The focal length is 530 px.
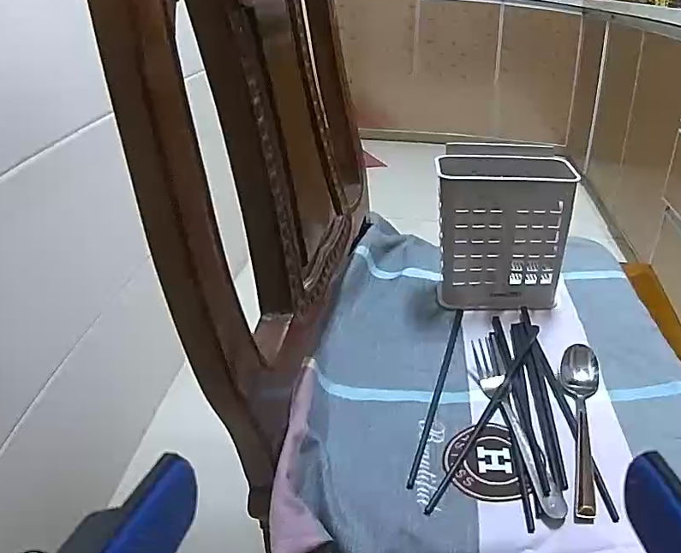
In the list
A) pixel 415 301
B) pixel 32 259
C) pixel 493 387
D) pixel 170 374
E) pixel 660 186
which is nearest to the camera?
pixel 493 387

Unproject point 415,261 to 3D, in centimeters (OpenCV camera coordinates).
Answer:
(9.5, -1.9, 66.3)

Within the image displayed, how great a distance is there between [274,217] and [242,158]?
50 mm

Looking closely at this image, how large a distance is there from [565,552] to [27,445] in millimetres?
679

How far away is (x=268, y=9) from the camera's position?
390 millimetres

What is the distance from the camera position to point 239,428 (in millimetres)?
335

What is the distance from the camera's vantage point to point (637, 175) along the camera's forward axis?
1.409 metres

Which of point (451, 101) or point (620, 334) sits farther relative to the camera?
point (451, 101)

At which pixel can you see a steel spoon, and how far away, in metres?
[582,388], 0.440 metres

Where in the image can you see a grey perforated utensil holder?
(506, 229)

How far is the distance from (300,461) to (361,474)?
0.175ft

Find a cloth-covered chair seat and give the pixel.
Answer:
(620,495)

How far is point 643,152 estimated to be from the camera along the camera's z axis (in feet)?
4.484

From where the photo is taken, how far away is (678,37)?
1.090m

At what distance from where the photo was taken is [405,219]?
1.759 meters

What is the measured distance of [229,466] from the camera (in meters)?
0.894

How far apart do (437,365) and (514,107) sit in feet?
6.964

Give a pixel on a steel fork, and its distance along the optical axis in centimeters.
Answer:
[489, 366], 48.4 centimeters

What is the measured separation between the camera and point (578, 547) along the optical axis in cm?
30.5

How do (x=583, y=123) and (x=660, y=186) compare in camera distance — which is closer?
(x=660, y=186)

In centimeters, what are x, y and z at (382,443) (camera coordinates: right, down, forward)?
(3.2, 13.5, 41.2)
